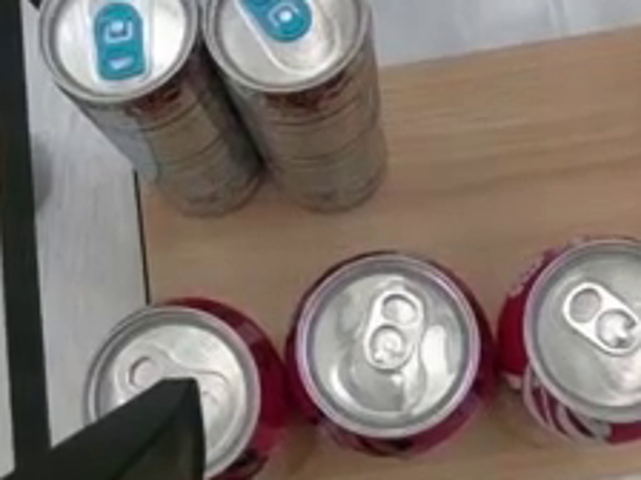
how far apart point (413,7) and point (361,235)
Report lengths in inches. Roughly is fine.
roughly 6 inches

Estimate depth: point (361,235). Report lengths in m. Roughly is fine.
roughly 0.40 metres

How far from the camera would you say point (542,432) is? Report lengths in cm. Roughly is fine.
roughly 37 centimetres

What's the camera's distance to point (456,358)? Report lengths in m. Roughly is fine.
roughly 0.27 metres

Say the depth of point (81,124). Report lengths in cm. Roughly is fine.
roughly 48 centimetres

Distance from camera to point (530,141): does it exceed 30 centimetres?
yes

